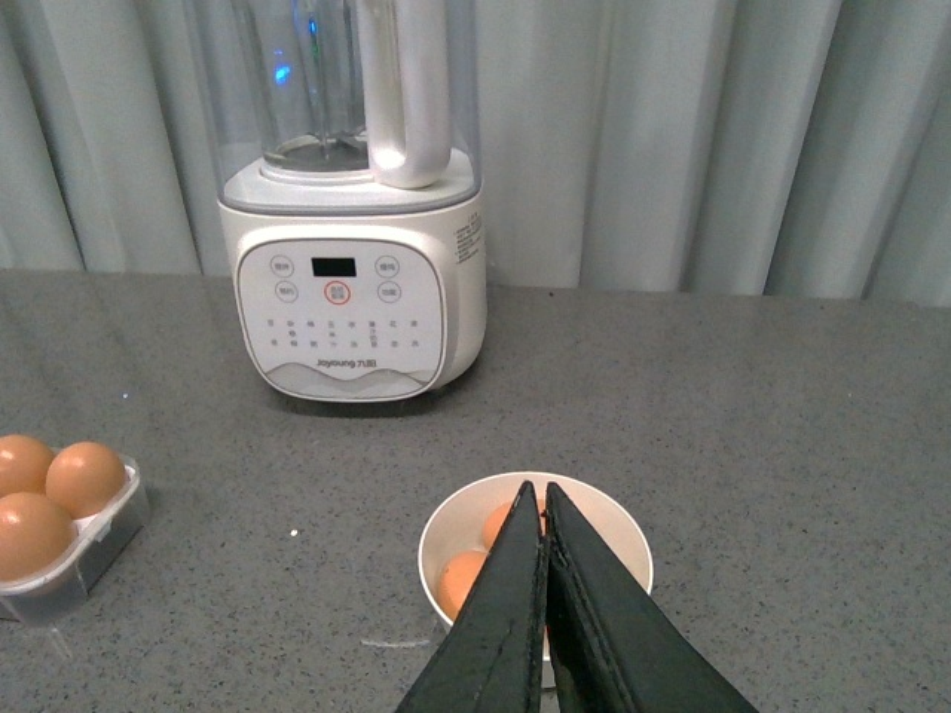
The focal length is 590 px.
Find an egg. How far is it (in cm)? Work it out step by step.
Position in the image: (86, 471)
Edge pixels: (59, 452), (109, 502)
Size in the image = √((109 - 59)² + (502 - 452)²) = 71 px
Actual size ≈ 4.1 cm
Distance from the camera = focal length · actual size / size in the image = 590 · 4.1 / 71 = 34.1 cm
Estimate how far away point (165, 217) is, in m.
0.687
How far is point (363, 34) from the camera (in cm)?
37.2
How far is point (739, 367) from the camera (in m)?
0.539
